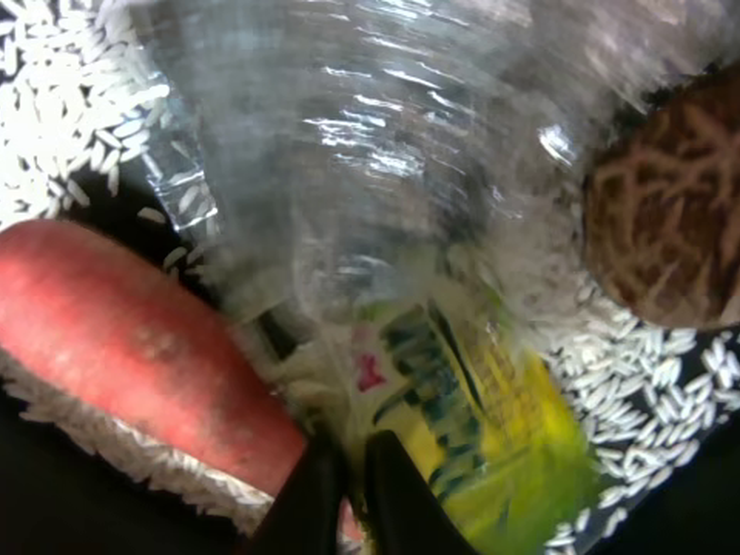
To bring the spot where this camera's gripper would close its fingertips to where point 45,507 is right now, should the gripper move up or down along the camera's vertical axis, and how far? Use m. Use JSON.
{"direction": "down", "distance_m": 0.018}

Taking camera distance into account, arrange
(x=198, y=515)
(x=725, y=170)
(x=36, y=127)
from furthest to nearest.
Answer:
(x=198, y=515) → (x=36, y=127) → (x=725, y=170)

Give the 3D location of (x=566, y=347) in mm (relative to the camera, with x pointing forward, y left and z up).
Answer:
(113, -44, -16)

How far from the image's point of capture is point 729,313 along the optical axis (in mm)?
91

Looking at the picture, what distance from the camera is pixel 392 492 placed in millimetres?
68

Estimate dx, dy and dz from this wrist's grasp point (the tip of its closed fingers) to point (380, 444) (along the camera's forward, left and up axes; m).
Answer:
(-0.012, -0.005, 0.006)

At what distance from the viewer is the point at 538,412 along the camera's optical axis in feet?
0.36

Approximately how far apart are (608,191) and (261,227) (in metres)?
0.07

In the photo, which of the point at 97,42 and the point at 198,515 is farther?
the point at 198,515

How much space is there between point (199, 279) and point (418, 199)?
1.99 inches

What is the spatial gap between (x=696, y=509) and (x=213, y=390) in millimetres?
114

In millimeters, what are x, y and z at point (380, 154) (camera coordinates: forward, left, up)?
(100, -2, 24)

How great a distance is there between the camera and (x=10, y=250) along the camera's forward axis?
3.25 inches

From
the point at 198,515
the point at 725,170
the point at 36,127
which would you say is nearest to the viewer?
the point at 725,170

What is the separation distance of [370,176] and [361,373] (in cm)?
3.9

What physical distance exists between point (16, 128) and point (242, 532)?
109 millimetres

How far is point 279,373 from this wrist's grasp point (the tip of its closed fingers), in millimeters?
21

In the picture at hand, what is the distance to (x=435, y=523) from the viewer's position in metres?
0.06

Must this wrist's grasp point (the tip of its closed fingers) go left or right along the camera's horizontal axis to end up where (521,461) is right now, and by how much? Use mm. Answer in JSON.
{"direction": "right", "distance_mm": 37}

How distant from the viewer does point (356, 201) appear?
102 mm

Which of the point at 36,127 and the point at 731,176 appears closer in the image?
the point at 731,176

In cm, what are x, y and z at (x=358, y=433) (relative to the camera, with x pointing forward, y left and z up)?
(9.5, 0.2, -3.0)

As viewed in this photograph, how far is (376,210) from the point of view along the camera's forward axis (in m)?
0.10

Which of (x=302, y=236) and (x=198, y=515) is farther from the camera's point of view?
(x=198, y=515)

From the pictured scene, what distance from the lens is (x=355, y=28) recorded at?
0.317 feet

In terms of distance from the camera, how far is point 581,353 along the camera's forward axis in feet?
0.37

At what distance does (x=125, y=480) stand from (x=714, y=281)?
0.13 metres
